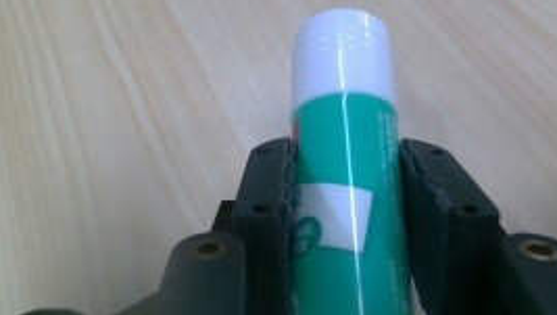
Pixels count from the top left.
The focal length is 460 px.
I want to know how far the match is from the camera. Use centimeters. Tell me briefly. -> I don't see any match in this image.
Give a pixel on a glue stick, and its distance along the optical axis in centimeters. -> (345,203), 8.7 cm
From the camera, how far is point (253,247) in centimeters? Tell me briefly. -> About 7.4 cm from the camera.
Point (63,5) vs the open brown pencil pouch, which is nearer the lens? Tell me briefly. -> I don't see an open brown pencil pouch.
